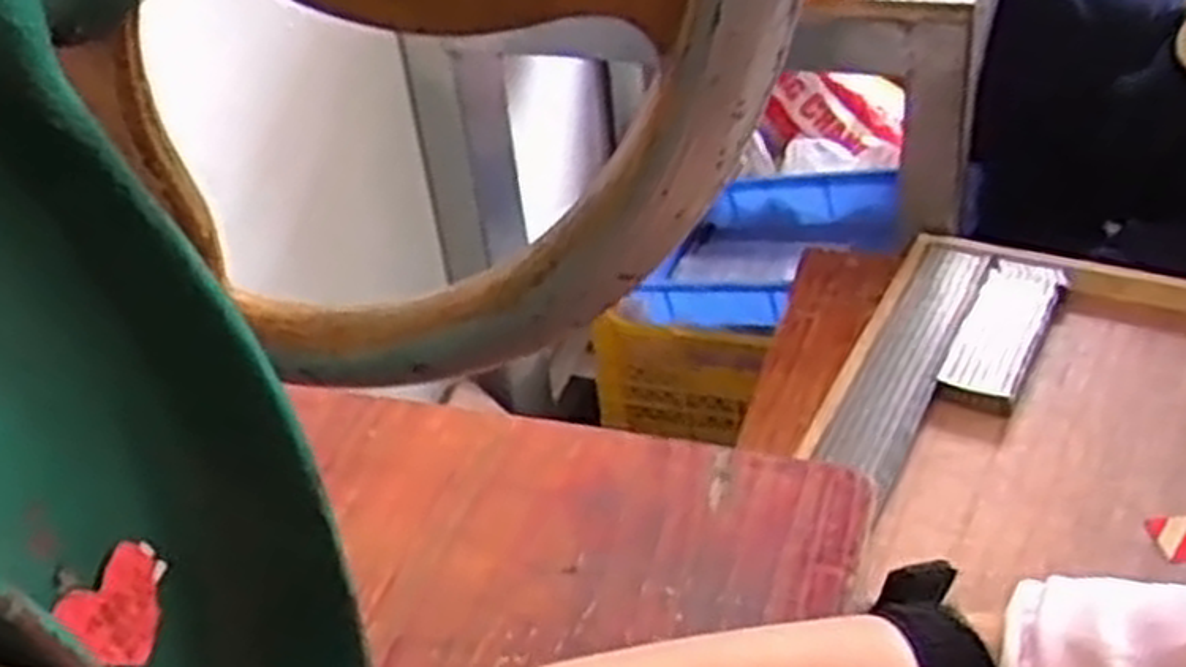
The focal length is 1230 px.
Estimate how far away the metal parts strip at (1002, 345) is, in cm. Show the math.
Edge pixels: (1035, 264), (969, 405)
Physical size ~ 11.6 cm
Size in pixels = sqrt((1035 - 969)**2 + (405 - 264)**2) = 156 px
Distance = focal length * physical size / size in pixels = 1230 * 11.6 / 156 = 91.5 cm
